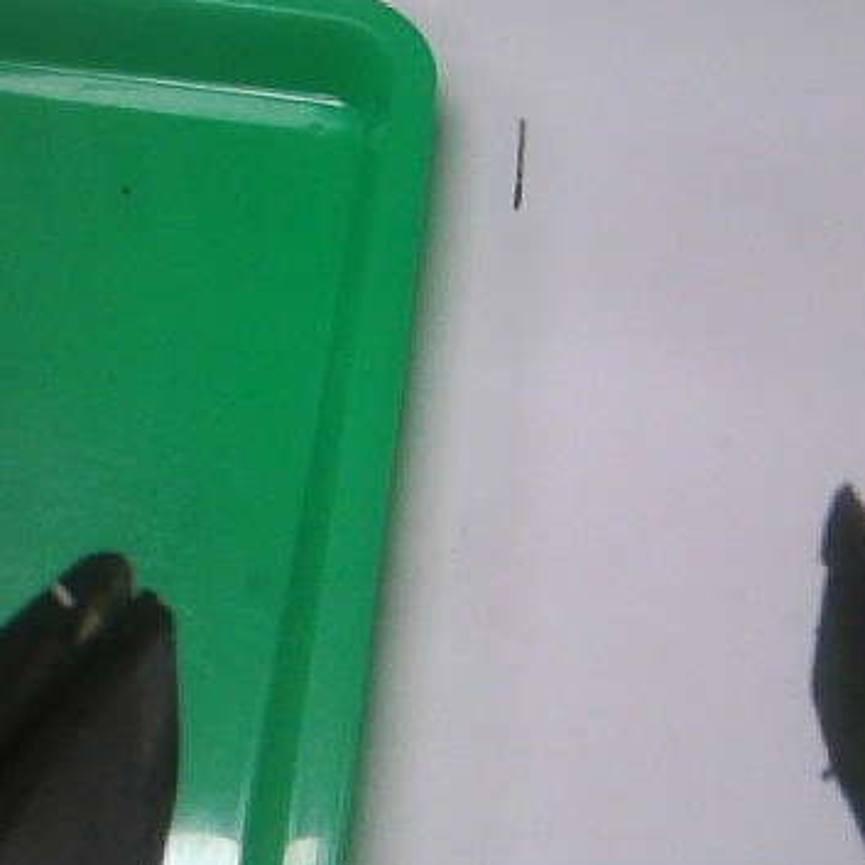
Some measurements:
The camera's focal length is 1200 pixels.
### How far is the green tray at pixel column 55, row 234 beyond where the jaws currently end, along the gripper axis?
About 10.1in.

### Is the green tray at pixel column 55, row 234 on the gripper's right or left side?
Left.

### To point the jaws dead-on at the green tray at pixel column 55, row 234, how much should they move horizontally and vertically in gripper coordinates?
Left: 5.1in, down: 1.6in.

